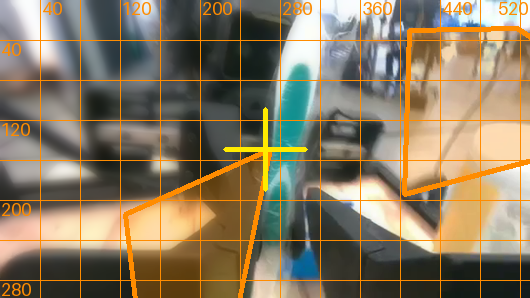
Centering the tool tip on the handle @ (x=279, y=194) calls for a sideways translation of 0.004 metres left.
